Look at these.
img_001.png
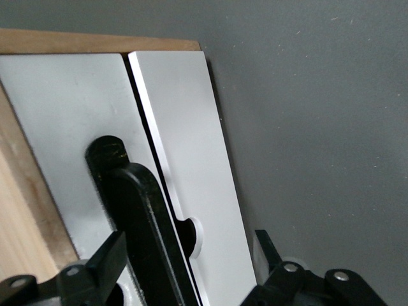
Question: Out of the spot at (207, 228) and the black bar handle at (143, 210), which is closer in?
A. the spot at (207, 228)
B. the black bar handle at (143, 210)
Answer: B

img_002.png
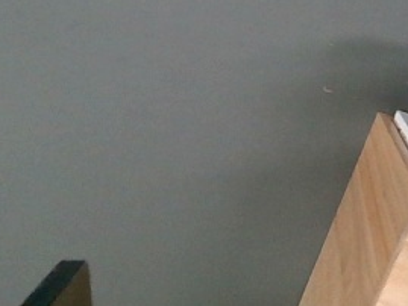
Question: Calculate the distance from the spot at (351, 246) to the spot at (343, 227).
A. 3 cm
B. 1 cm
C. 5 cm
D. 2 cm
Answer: C

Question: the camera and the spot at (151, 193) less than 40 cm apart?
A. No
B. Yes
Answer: A

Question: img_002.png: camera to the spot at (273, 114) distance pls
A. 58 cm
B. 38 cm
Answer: A

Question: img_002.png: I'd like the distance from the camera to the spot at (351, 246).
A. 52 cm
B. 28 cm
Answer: A

